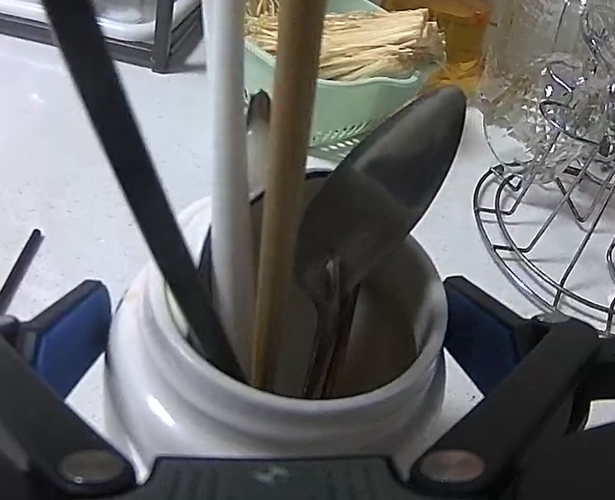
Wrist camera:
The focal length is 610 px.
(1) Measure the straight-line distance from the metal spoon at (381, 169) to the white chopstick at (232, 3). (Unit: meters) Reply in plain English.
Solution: Around 0.038 m.
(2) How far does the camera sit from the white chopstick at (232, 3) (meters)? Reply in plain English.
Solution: About 0.085 m from the camera.
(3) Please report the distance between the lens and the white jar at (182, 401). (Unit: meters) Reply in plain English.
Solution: Somewhere near 0.103 m.
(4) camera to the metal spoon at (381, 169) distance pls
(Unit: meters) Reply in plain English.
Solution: Its depth is about 0.104 m.
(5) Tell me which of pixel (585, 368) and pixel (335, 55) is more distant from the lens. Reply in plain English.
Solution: Pixel (335, 55) is the more distant one.
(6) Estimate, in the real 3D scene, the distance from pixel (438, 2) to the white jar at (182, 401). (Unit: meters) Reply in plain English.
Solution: Best guess: 0.396 m.
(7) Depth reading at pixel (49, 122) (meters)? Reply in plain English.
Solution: 0.359 m or so.
